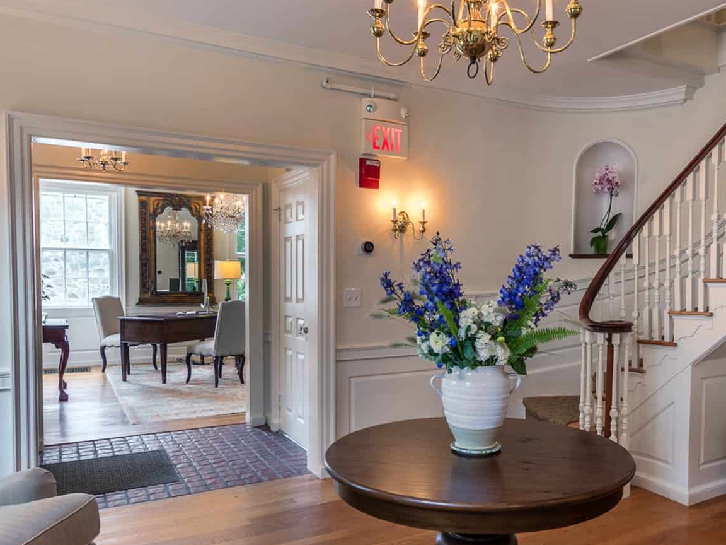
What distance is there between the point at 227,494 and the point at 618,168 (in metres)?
3.78

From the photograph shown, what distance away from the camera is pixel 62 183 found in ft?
29.5

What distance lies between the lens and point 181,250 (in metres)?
9.40

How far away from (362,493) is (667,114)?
3992mm

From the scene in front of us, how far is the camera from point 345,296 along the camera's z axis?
163 inches

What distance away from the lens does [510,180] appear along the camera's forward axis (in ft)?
15.3

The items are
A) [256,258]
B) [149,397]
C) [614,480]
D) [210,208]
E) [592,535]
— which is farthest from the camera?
[210,208]

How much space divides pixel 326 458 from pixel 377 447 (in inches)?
7.7

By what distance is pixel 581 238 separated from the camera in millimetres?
4908

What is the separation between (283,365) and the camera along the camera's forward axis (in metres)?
5.07

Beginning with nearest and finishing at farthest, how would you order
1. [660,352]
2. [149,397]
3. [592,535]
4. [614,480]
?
[614,480] < [592,535] < [660,352] < [149,397]

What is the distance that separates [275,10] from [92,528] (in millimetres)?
2628

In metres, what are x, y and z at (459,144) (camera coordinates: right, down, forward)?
(0.72, -0.93, 4.46)

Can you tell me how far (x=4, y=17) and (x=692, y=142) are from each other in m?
4.28

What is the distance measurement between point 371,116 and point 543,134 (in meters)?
1.52

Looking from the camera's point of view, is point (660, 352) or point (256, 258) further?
point (256, 258)

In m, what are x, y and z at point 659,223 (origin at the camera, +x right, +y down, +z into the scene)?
(1.82, -0.30, 3.53)

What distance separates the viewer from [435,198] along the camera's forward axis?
4.38 meters

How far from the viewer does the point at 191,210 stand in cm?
944

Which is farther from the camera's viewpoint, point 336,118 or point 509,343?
point 336,118

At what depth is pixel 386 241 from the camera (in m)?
4.26

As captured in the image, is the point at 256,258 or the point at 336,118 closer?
the point at 336,118

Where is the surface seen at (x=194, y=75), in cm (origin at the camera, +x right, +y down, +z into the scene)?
(-94, -113, 377)
